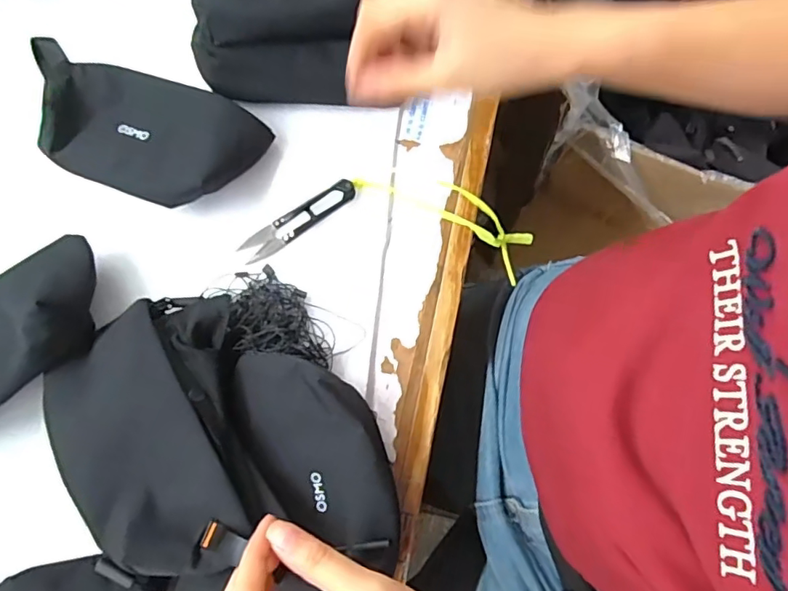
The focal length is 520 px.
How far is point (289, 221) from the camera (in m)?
0.404
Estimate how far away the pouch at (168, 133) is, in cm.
41.3
